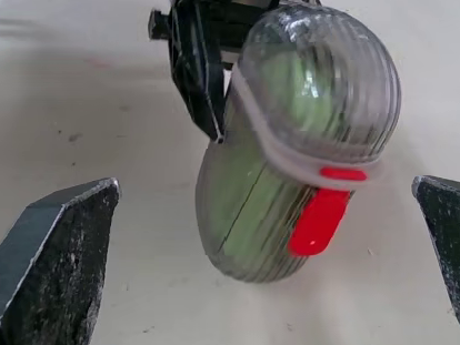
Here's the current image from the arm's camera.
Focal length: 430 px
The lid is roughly 0.056 m across.
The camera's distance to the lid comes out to 0.130 m.
